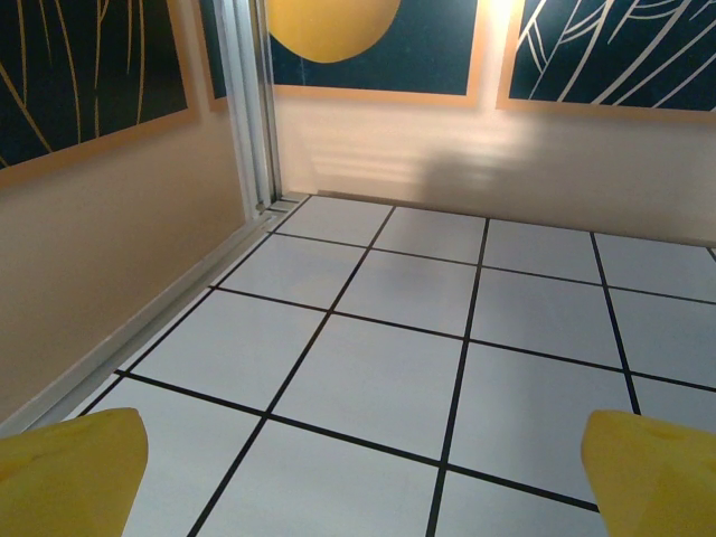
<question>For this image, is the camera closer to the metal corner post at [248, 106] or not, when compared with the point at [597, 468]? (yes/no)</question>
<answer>No.</answer>
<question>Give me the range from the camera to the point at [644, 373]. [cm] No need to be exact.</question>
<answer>27 centimetres.</answer>
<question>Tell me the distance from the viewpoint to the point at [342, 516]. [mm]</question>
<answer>200 millimetres.</answer>
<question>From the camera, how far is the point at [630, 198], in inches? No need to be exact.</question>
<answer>17 inches.</answer>
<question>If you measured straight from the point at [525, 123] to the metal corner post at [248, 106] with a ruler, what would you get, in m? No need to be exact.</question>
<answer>0.30 metres.</answer>
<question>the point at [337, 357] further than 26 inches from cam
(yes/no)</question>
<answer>No.</answer>
